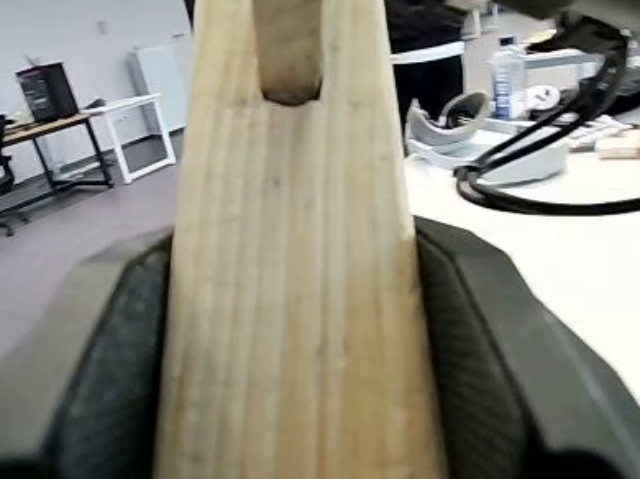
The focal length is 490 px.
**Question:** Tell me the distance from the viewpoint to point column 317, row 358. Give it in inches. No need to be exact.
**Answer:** 3

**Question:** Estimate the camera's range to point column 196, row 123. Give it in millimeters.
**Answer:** 92

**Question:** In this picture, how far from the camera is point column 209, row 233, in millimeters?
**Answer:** 82

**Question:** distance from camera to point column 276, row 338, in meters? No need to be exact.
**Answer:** 0.07

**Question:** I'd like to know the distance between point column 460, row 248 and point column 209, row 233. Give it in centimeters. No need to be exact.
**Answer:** 4

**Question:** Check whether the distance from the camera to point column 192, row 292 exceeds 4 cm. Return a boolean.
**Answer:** True

